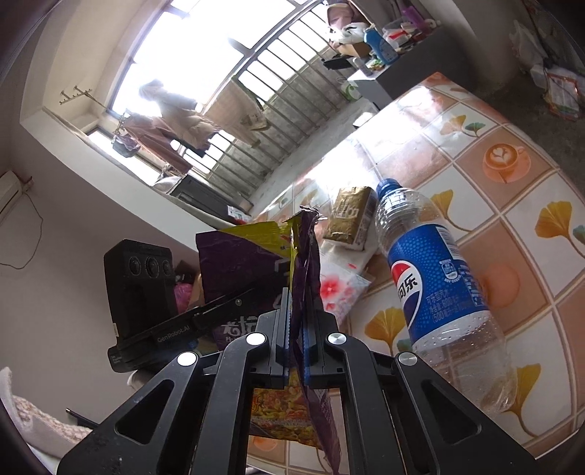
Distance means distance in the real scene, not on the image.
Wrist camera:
What is the Euclidean distance between point x=384, y=270 and point x=467, y=173? -> 14.8 centimetres
Is point x=174, y=194 located more distant from the camera compared to point x=384, y=270? -> Yes
Report the depth value at point x=230, y=60. -> 160.1 centimetres
Next: point x=470, y=171 or point x=153, y=105, which is closer to the camera? -> Point x=470, y=171
i need the depth for point x=429, y=249 -> 13.4 centimetres
distance from camera to point x=467, y=173? -> 18.9 centimetres
